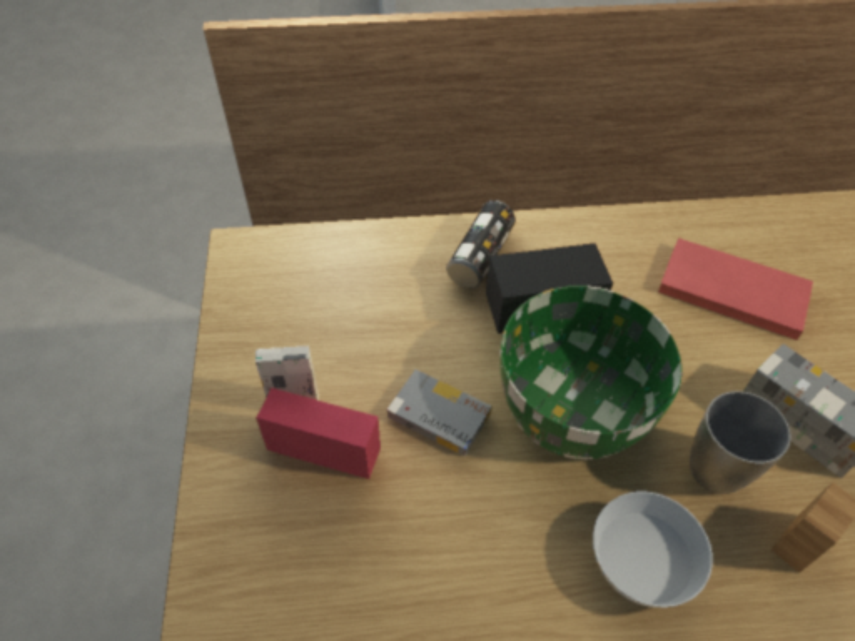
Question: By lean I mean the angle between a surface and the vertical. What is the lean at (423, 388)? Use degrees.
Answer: 90°

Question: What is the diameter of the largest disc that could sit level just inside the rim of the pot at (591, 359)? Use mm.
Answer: 200 millimetres

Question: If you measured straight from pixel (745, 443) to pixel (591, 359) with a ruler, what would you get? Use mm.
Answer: 202 millimetres

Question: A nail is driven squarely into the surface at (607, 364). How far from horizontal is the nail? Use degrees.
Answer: 90°

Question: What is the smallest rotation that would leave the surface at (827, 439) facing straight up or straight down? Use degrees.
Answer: 90°

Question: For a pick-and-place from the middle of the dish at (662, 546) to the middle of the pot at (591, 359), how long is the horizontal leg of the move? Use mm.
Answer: 206 millimetres

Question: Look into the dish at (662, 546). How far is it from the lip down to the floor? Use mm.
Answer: 30 millimetres

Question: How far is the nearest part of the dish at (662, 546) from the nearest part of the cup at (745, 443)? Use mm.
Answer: 50 millimetres

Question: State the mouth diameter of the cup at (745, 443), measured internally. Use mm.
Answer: 82 millimetres

